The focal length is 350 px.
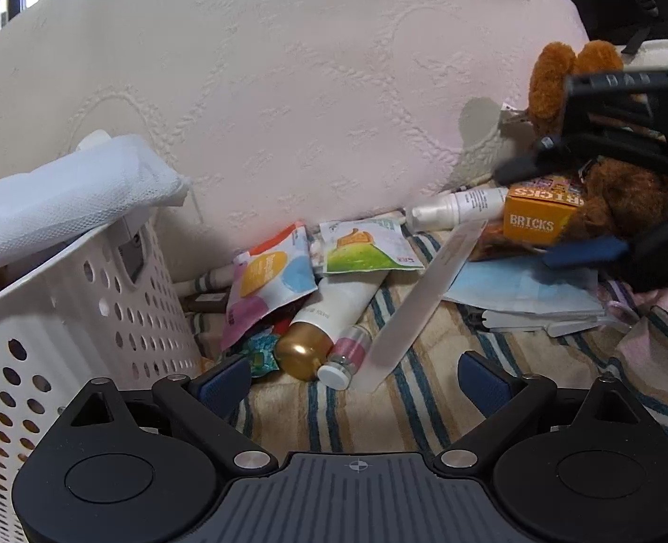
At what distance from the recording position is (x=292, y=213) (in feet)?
1.158

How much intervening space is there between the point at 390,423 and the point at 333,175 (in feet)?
0.798

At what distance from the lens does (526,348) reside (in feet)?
0.630

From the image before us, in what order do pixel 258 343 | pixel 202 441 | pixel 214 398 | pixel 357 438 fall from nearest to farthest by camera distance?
1. pixel 202 441
2. pixel 214 398
3. pixel 357 438
4. pixel 258 343

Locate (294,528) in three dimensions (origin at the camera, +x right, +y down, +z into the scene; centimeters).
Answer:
(-0.7, 3.9, 4.3)

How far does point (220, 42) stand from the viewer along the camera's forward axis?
0.955 feet

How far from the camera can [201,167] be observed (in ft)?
1.058

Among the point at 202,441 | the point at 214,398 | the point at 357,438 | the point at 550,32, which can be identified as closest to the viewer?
the point at 202,441

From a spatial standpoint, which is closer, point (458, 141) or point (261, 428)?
point (261, 428)

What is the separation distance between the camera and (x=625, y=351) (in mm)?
141

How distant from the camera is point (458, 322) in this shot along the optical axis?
0.747ft

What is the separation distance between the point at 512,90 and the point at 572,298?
0.252 meters

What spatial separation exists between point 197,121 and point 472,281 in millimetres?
292

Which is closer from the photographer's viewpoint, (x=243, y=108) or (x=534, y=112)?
(x=534, y=112)

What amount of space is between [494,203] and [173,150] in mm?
314

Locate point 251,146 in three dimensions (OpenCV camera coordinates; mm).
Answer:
(-81, -121, 322)

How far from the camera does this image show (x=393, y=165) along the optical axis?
1.114 ft

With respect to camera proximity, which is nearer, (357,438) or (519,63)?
(357,438)

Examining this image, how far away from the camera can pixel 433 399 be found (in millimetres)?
184

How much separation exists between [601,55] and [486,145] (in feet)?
0.550

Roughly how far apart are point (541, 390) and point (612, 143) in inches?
5.37

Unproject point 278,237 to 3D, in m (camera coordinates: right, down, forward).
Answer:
(-0.055, -0.034, 0.348)

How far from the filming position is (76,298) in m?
0.101
